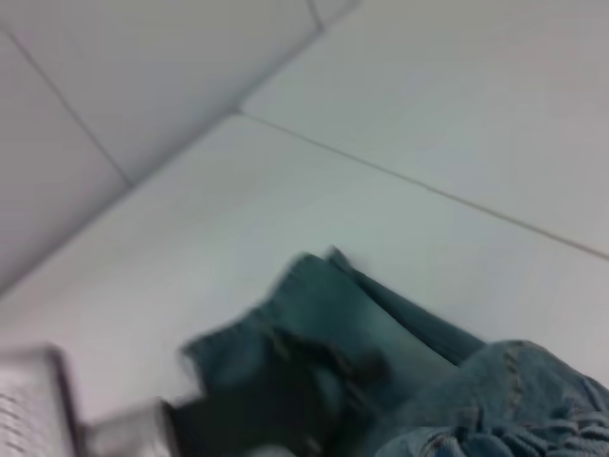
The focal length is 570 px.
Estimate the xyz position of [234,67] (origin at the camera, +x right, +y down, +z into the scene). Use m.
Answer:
(-0.113, -0.244, 0.863)

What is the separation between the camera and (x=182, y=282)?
0.629 metres

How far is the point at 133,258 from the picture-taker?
2.273 feet

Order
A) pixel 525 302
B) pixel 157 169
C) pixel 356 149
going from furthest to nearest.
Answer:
pixel 157 169, pixel 356 149, pixel 525 302

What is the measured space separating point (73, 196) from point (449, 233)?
0.530 m

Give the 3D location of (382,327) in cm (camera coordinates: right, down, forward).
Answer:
(6.0, 8.0, 48.0)

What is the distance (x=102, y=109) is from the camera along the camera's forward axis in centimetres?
77.2

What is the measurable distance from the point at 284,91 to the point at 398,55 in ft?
0.544

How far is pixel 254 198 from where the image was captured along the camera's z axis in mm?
682

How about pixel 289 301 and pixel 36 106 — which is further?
pixel 36 106

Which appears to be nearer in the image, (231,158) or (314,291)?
(314,291)

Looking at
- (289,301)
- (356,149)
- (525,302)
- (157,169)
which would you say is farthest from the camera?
(157,169)

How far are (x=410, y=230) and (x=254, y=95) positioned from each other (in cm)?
40.0

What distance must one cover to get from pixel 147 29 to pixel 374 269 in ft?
1.522

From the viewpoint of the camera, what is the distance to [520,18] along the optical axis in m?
0.714

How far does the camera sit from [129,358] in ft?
1.907

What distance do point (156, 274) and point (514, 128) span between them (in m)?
0.416

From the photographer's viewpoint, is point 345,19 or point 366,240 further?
point 345,19

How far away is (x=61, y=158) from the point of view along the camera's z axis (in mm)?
766

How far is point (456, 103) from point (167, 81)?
1.315 ft

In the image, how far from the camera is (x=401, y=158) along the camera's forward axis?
0.626m

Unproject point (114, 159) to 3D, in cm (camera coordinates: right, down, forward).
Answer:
(-27.4, -9.9, 81.1)

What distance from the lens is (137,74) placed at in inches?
30.68
